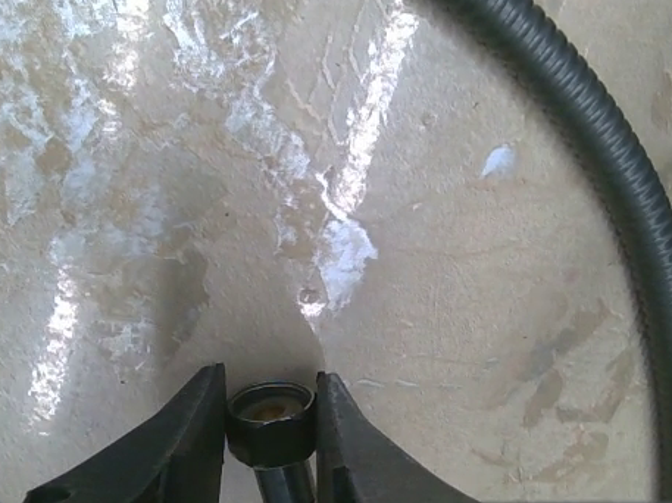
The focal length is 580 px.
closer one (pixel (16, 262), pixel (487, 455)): pixel (16, 262)
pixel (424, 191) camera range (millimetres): 151
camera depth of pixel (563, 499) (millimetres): 183
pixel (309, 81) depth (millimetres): 139
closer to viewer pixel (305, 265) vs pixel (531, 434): pixel (305, 265)
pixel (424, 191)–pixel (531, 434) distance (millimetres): 83
